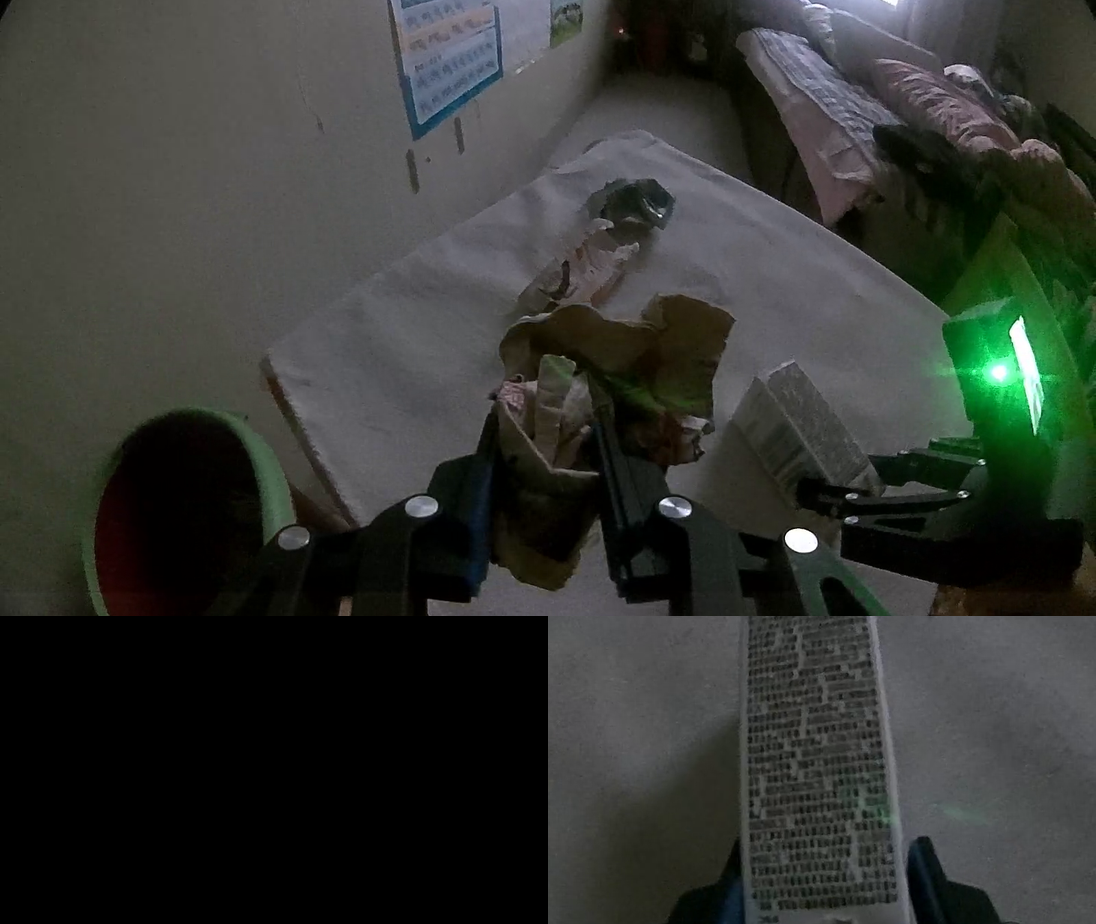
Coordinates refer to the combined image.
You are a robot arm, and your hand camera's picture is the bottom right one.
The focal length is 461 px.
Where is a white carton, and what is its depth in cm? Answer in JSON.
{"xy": [818, 743], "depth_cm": 10.7}
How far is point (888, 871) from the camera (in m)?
0.096
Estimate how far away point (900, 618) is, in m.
0.168
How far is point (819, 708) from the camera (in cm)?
11.0
